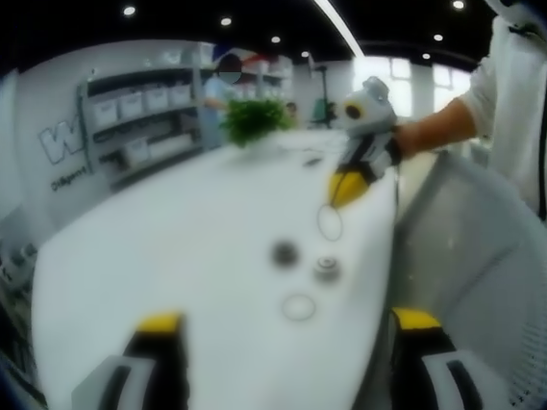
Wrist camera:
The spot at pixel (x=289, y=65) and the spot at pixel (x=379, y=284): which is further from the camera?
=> spot at pixel (x=289, y=65)
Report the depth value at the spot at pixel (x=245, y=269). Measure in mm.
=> 311
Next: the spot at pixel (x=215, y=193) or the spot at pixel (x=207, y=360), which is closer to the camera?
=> spot at pixel (x=207, y=360)
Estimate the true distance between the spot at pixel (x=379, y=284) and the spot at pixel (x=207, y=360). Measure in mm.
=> 248
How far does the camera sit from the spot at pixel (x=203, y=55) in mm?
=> 2104
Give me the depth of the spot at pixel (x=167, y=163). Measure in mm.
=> 2590
